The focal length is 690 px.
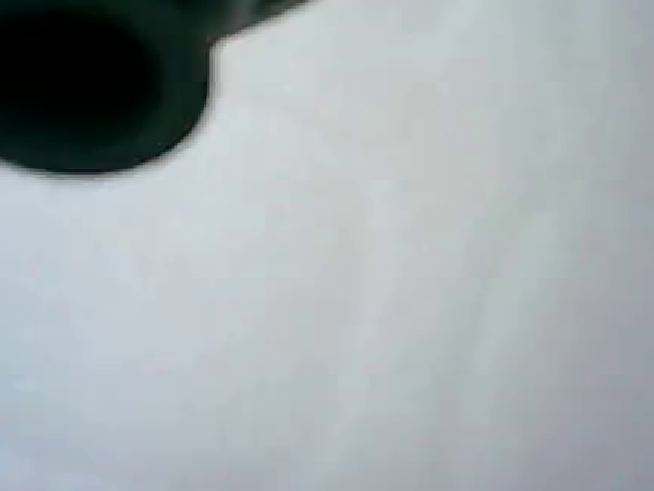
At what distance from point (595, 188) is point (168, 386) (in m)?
0.154

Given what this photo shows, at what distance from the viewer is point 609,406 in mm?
232

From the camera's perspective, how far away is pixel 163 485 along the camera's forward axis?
24.1cm

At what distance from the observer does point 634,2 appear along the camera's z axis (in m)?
0.202

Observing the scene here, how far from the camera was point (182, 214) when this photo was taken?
220mm

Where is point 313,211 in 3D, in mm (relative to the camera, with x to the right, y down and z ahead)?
(-4, -11, 219)

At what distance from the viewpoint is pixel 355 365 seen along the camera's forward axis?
0.230 meters

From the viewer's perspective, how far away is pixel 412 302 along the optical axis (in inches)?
8.85

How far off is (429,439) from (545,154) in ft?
0.339

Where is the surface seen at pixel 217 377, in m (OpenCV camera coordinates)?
(-0.037, 0.044, 0.232)

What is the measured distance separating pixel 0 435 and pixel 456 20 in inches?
7.89

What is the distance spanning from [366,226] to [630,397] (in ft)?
0.353

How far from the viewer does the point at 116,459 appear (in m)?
0.239

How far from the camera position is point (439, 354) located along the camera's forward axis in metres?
0.229
